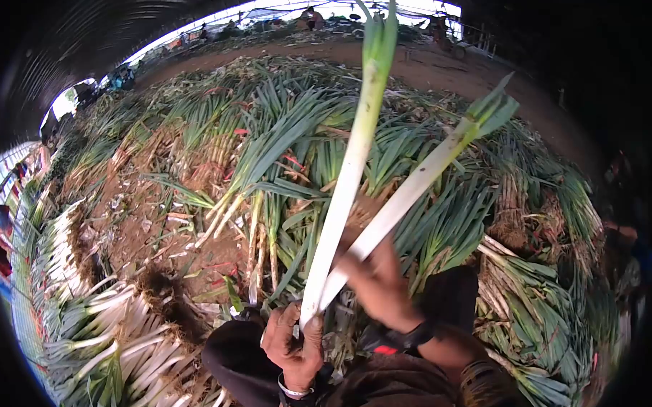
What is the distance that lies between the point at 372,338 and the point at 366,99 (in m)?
0.267

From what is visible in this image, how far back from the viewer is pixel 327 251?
0.202m

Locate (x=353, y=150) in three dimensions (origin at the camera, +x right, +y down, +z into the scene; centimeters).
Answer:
(2.3, -4.5, 18.1)

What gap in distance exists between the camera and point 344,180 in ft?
0.612

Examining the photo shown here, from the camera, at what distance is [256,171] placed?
2.945 feet

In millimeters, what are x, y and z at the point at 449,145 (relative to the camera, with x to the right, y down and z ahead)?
(139, -65, 215)

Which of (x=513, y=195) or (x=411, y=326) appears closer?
(x=411, y=326)

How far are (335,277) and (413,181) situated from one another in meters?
0.127

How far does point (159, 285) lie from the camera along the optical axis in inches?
34.10

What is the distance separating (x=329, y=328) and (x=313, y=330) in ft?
1.756

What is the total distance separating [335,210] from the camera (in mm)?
194

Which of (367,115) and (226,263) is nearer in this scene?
(367,115)

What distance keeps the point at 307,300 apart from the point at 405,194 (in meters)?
0.149

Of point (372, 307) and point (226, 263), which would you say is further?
point (226, 263)

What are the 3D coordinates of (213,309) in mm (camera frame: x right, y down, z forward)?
(-510, 481, 827)

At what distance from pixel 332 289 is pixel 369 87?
0.204 m

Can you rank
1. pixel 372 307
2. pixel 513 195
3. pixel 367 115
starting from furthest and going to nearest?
pixel 513 195, pixel 372 307, pixel 367 115

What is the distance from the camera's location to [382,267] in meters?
0.207

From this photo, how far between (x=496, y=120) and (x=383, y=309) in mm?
307

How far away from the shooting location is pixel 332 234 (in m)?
0.198

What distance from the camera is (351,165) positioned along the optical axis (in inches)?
7.14

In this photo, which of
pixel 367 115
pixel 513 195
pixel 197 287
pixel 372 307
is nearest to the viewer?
pixel 367 115

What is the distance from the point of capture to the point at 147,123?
2093 millimetres
